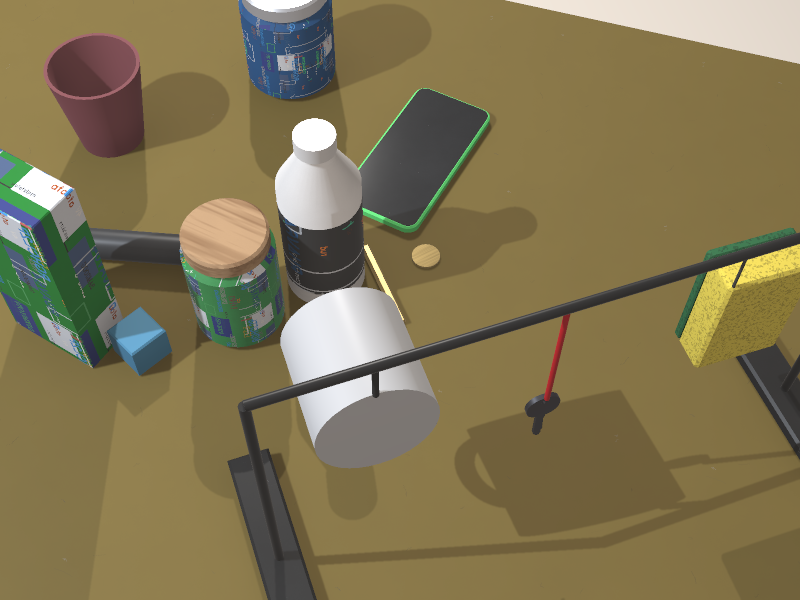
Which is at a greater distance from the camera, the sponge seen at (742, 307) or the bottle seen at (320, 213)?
The bottle
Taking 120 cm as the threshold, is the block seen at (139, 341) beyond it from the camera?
No
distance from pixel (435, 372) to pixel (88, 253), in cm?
Around 26.4 cm
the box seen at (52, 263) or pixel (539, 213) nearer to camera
The box seen at (52, 263)
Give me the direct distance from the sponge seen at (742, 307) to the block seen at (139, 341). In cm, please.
Around 42.0 cm
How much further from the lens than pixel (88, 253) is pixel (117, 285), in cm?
Around 11.7 cm
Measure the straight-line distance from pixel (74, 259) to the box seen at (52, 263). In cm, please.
Around 2.2 cm
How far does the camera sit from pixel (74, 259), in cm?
Around 72.5 cm
